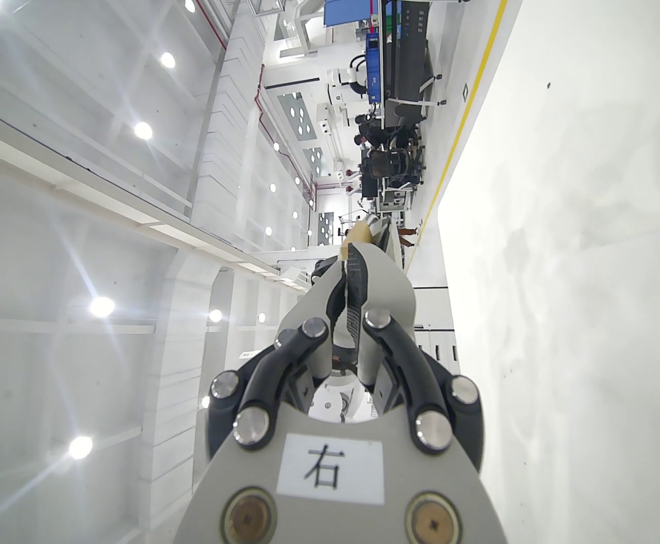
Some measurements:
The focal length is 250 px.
### How far is the surface at (555,272) from where the picture was taken? Give it in centimetres. Return JSON.
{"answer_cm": 21.0}

### I'm wondering how far the surface at (394,351) is from the surface at (465,434). Give it in centimetres. Return JSON.
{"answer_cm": 2.7}

### does the camera sit more than 160 centimetres from the surface at (230,61)
Return JSON.
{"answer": true}

### The surface at (212,128) closer than 870 centimetres to the lens? Return JSON.
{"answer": true}

### From the camera, how far is the surface at (394,351)? Give it in centimetres. Return JSON.
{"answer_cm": 7.7}

### The surface at (445,327) — depth? Give it in centimetres. Return JSON.
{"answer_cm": 174.7}

### How far away does the surface at (486,480) sit from the point where this was shot? Give it in centimetres. Return JSON.
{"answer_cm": 38.9}

### If I'm looking through this camera, how far away is the surface at (465,434)? Give it in centimetres. Return JSON.
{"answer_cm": 5.8}

